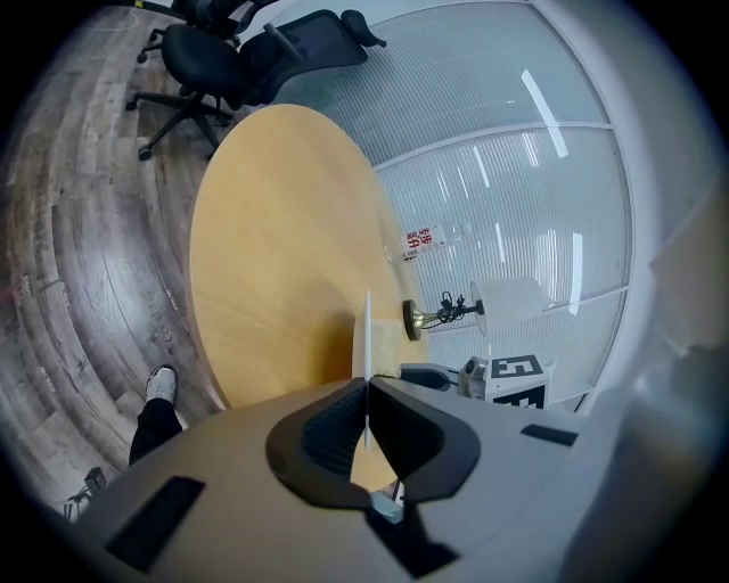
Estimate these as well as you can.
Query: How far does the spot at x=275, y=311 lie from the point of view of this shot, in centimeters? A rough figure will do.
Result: Roughly 13 cm from the viewpoint.
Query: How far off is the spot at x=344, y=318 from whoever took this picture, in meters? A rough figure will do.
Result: Roughly 0.22 m from the viewpoint.
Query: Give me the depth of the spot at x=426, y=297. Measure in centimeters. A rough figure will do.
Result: Estimated at 102 cm.
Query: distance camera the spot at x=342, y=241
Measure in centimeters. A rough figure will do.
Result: The depth is 26 cm.
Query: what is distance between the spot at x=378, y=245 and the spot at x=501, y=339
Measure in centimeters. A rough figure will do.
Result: Just about 112 cm.
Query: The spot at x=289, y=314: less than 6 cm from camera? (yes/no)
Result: No
